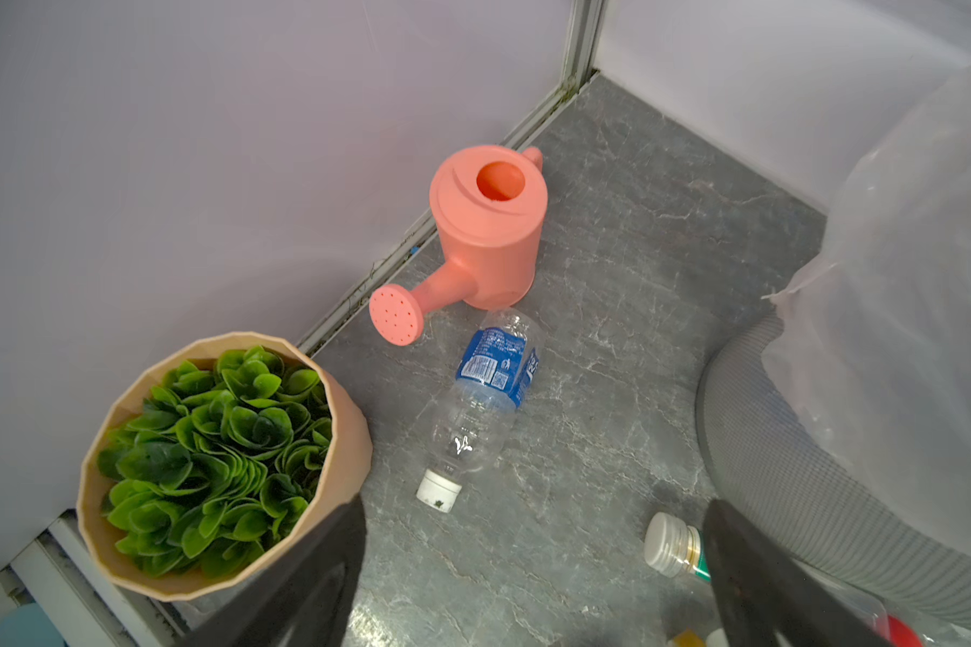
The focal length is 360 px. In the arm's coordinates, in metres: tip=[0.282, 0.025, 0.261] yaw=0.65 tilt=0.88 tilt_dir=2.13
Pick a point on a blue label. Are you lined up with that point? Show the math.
Blue label: pixel (491, 365)
Where the gripper would land, going straight down: (490, 500)
Error right in the picture: about -0.004 m
Error up in the picture: about 0.097 m
Picture right, in the arm's axes = (cos(yaw), sin(yaw)) = (cos(0.65), sin(0.65)) = (0.796, 0.605)
Picture up, in the arm's axes = (-sin(yaw), cos(yaw)) = (-0.605, 0.796)
Move = error right * picture right + error up * picture up = -0.004 * (0.796, 0.605) + 0.097 * (-0.605, 0.796) = (-0.062, 0.075) m
Goal = tip + move = (0.282, 0.025) + (-0.062, 0.075) = (0.220, 0.100) m
Length of the move = sqrt((-0.062)^2 + 0.075^2) = 0.097 m
Lined up (within 0.02 m)? 0.097 >= 0.02, so no
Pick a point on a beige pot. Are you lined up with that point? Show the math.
Beige pot: pixel (347, 463)
Where the gripper would land, going straight down: (490, 500)
Error right in the picture: about -0.100 m
Error up in the picture: about 0.024 m
Picture right, in the arm's axes = (cos(yaw), sin(yaw)) = (cos(0.65), sin(0.65)) = (0.796, 0.605)
Picture up, in the arm's axes = (-sin(yaw), cos(yaw)) = (-0.605, 0.796)
Move = error right * picture right + error up * picture up = -0.100 * (0.796, 0.605) + 0.024 * (-0.605, 0.796) = (-0.094, -0.041) m
Goal = tip + move = (0.282, 0.025) + (-0.094, -0.041) = (0.188, -0.016) m
Length of the move = sqrt((-0.094)^2 + (-0.041)^2) = 0.103 m
Lined up (within 0.02 m)? 0.103 >= 0.02, so no
